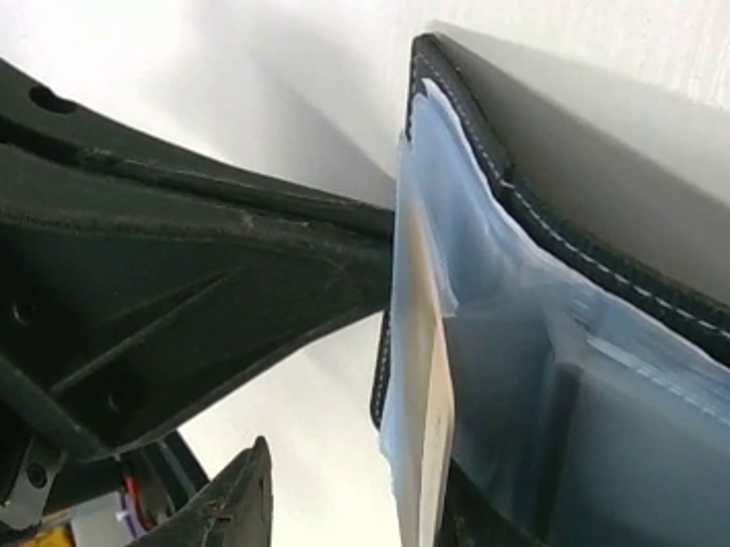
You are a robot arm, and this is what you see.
In this image, the depth of the surface at (689, 325) is roughly 10 centimetres.
In this image, the depth of the surface at (297, 389) is roughly 26 centimetres.
In this image, the depth of the surface at (284, 381) is roughly 27 centimetres.
In this image, the depth of the surface at (412, 3) is roughly 17 centimetres.
In this image, the depth of the surface at (221, 167) is roughly 17 centimetres.
In this image, the depth of the surface at (714, 147) is roughly 11 centimetres.
